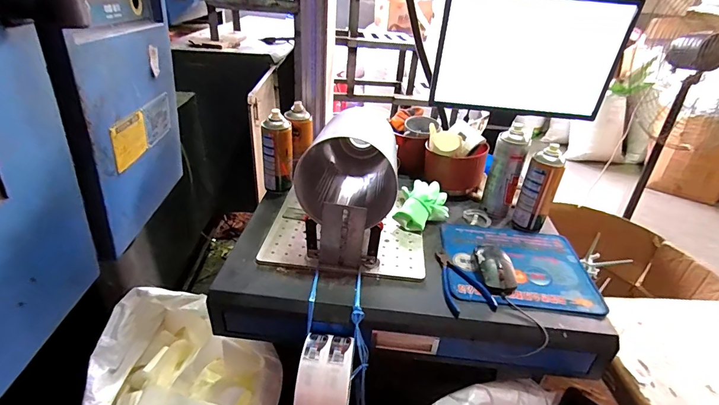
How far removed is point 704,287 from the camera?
113.2cm

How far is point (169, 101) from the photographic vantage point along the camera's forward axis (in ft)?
2.416

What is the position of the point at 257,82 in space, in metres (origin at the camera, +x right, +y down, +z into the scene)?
(-0.355, -0.417, 1.301)

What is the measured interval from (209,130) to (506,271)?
1410mm

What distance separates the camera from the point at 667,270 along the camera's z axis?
1.235 m

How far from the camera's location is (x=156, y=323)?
3.022ft

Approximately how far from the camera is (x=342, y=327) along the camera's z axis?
59.0cm

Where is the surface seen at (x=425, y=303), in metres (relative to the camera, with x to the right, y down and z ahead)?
(0.108, 0.165, 0.608)

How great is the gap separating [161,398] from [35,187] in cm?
45.2

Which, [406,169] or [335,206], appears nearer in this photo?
[335,206]

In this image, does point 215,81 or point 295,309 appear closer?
point 295,309

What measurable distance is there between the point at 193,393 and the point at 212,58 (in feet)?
3.869

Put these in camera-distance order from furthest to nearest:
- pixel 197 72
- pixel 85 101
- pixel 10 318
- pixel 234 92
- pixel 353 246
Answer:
pixel 234 92
pixel 197 72
pixel 353 246
pixel 85 101
pixel 10 318

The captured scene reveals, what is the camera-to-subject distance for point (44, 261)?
439mm

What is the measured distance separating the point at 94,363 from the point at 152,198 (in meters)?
0.315

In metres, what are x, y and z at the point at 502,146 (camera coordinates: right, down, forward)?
(0.294, -0.114, 0.767)

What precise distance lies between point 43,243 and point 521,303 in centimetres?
67.0

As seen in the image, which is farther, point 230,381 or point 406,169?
point 406,169

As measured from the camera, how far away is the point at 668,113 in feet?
5.110

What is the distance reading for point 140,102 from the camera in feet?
2.034

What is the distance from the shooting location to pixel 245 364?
784 mm

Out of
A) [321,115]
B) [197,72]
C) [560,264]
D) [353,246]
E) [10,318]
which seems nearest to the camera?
[10,318]

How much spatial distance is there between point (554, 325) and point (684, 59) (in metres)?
1.525
